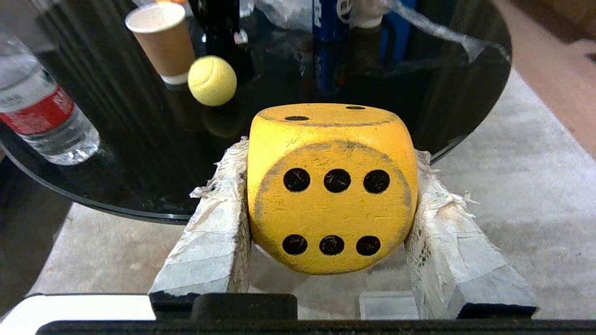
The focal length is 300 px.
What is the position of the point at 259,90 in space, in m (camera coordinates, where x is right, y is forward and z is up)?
(-0.059, 0.454, 0.121)

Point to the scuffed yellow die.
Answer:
[332, 186]

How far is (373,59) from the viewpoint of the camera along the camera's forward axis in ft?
1.60

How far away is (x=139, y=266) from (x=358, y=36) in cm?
72.7

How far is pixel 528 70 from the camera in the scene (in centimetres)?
112.9

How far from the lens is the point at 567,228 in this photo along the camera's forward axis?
746mm

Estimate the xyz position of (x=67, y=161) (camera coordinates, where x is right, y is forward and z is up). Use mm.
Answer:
(-288, 372, 11)

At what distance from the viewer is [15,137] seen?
41.8cm

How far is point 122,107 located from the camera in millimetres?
447

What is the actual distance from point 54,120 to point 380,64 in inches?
17.45

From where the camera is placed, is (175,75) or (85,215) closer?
(175,75)

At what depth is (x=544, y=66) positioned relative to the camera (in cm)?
114.0

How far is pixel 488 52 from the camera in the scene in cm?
48.2

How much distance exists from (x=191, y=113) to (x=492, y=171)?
838 mm

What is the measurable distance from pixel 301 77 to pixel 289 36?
0.409 ft

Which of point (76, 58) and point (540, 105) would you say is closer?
point (76, 58)

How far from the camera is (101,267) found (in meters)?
0.75

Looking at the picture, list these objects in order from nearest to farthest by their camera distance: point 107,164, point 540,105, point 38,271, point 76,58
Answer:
point 107,164
point 76,58
point 38,271
point 540,105
